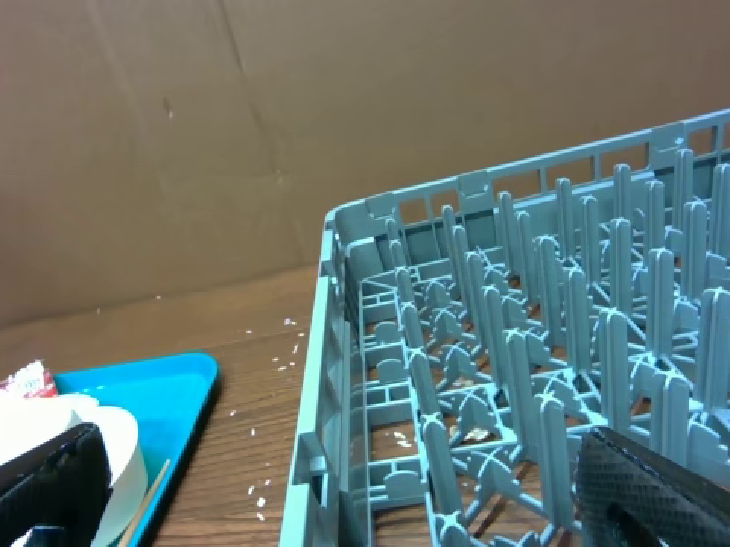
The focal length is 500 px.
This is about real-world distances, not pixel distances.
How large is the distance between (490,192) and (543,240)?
0.154 metres

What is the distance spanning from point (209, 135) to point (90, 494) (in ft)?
1.809

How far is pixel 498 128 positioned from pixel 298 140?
0.230m

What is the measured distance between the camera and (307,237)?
2.084 ft

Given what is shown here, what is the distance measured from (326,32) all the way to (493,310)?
370mm

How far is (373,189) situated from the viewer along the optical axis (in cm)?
60.3

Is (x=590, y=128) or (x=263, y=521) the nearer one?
(x=263, y=521)

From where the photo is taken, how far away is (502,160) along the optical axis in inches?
22.93

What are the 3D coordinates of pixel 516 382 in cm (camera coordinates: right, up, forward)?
(8.5, -6.1, 28.2)

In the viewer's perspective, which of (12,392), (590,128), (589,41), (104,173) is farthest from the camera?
(104,173)

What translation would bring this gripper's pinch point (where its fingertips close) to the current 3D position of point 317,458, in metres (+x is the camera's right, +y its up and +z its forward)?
(-0.017, -0.049, 0.126)

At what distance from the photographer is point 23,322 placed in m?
0.718

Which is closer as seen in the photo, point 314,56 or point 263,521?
point 263,521

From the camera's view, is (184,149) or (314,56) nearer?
(314,56)

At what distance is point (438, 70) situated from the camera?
1.776 ft

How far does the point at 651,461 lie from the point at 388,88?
1.733ft

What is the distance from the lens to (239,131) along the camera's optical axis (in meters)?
0.576

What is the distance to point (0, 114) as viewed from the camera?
0.576 meters

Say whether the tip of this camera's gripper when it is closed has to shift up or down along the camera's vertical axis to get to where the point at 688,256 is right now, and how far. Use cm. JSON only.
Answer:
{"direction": "up", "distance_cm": 4.7}

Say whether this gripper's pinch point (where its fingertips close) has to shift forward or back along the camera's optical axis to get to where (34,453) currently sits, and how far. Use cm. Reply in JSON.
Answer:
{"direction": "back", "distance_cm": 1.9}

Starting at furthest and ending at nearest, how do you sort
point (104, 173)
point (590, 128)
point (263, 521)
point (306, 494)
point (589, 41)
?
point (104, 173)
point (590, 128)
point (589, 41)
point (263, 521)
point (306, 494)

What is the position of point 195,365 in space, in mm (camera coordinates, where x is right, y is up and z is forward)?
(-165, -90, 473)

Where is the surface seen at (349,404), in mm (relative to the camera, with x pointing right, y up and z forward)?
(-10, -81, 305)

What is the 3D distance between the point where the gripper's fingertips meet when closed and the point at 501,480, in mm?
209

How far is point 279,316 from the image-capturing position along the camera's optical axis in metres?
0.544

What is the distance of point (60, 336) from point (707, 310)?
704 millimetres

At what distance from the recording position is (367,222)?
51.1 cm
